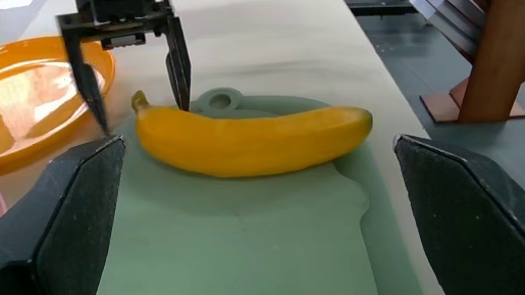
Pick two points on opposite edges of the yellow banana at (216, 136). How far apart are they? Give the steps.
Actual span: about 14.2 cm
Edges: (136, 130), (356, 147)
Span in the image = sqrt((356 - 136)^2 + (147 - 130)^2) = 221 px
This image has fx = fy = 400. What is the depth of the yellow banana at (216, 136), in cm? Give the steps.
Depth = focal length * actual span / span in the image = 400 * 14.2 / 221 = 25.7 cm
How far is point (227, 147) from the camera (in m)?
0.242
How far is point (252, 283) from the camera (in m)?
0.206
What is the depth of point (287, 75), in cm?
35.7
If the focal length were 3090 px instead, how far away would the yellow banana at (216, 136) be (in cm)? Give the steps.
Depth = focal length * actual span / span in the image = 3090 * 14.2 / 221 = 198.5 cm
